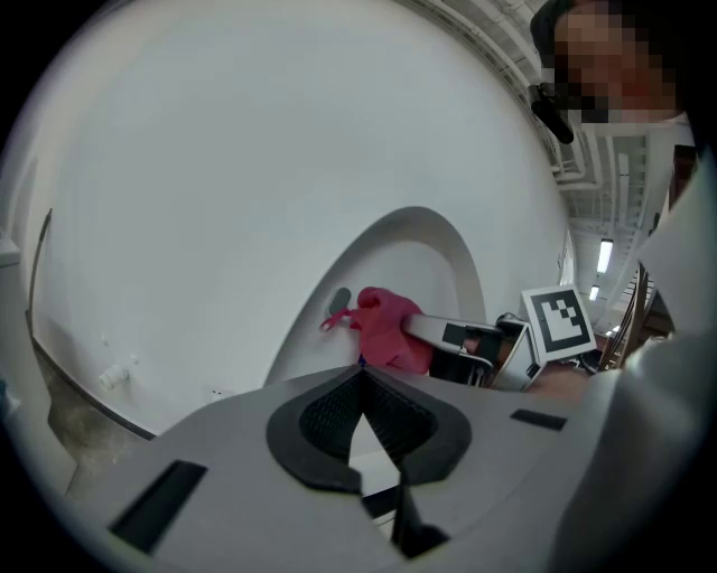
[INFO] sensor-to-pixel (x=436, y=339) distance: 16.1 centimeters
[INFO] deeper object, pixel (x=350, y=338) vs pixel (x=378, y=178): Pixel (x=378, y=178)
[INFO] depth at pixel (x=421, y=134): 33.1 centimeters
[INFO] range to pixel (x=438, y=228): 27.1 centimeters
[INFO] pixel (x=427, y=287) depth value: 28.7 centimeters
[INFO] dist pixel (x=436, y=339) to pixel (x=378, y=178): 27.3 centimeters
